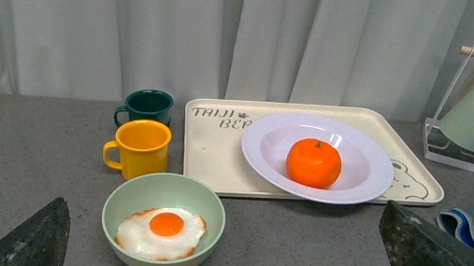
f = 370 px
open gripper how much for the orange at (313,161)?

7.3 centimeters

